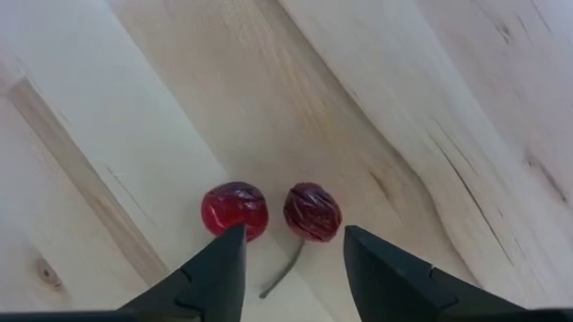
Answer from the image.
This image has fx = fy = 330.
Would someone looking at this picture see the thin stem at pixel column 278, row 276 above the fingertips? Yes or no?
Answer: no
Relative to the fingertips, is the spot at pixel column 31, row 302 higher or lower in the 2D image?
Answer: lower
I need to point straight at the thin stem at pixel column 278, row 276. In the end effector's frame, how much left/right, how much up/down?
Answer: 0.8cm left / 2.5cm down
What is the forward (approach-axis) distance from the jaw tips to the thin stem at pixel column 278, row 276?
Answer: around 1.4cm
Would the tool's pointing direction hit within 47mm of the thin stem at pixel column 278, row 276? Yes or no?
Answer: yes
